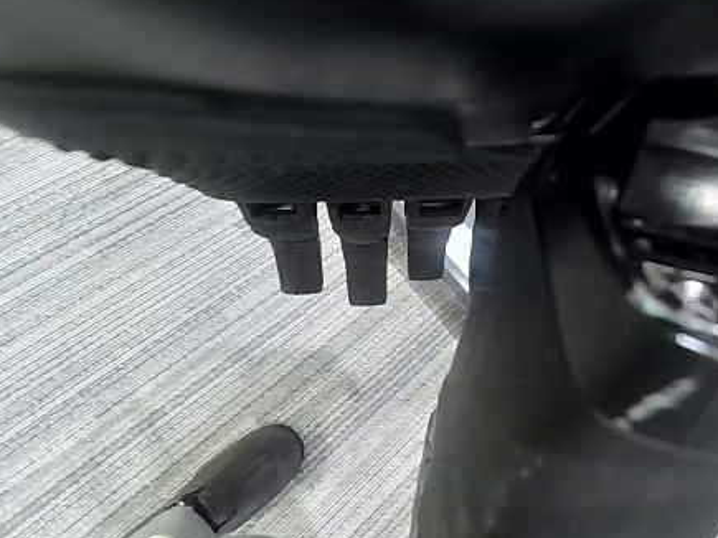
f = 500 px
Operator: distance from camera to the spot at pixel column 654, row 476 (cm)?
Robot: Roughly 6.4 centimeters from the viewpoint.
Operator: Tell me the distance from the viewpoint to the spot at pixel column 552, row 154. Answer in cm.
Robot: 6.2 centimeters from the camera.
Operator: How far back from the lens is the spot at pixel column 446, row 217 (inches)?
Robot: About 5.3 inches.
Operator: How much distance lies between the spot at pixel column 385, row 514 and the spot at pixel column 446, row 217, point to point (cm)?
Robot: ~52.8 centimeters
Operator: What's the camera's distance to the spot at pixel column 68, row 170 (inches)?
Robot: It's 25.1 inches away.
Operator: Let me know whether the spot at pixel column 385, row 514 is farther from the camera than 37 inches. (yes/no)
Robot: No
